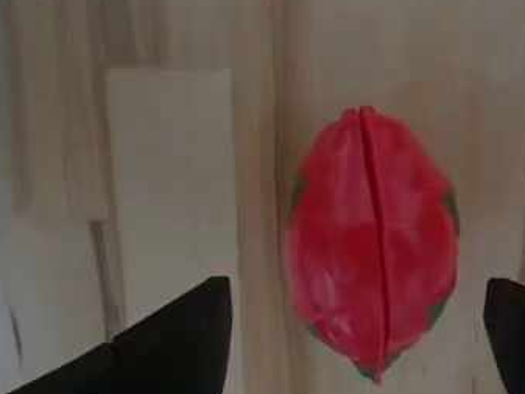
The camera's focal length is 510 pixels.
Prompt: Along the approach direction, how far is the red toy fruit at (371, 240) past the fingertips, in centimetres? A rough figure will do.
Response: 1

